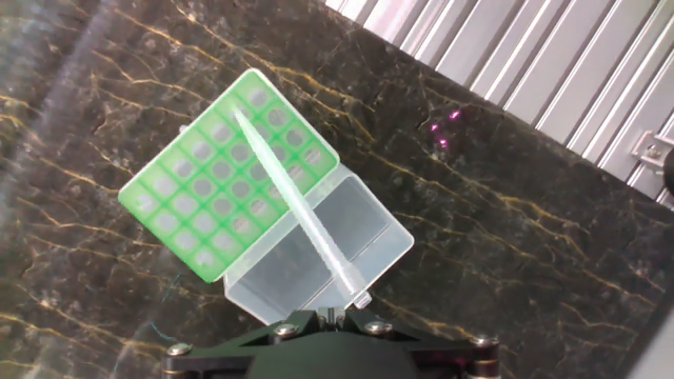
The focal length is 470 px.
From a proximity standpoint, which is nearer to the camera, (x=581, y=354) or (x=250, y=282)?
(x=250, y=282)

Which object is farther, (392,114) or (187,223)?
(392,114)

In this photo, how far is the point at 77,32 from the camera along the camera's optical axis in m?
0.42

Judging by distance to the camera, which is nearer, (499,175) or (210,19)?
(210,19)

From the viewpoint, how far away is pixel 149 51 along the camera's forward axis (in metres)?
0.42

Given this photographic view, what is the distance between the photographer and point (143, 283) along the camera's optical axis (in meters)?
0.45

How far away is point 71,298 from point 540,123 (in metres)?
0.48

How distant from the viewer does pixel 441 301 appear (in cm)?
48.3

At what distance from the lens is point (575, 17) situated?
0.47 metres

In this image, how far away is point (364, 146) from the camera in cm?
45.5

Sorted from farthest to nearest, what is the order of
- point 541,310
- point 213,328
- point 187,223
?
point 541,310
point 213,328
point 187,223

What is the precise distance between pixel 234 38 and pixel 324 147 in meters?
0.18

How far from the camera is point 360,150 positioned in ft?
1.49

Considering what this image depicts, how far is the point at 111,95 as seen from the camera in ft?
1.39

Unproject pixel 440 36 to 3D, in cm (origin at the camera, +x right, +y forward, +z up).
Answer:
(9.5, 45.1, 14.1)

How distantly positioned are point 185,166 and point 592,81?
39.7 centimetres

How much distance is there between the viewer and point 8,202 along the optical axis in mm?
426

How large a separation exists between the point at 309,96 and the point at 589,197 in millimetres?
302

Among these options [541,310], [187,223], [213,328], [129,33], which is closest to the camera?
[187,223]

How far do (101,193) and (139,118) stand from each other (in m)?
0.08

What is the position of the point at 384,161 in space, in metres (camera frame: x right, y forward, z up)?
(0.043, 0.459, 0.023)

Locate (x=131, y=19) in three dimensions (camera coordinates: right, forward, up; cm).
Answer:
(-18.3, 41.9, 14.5)

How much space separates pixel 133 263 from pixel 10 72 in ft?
0.65
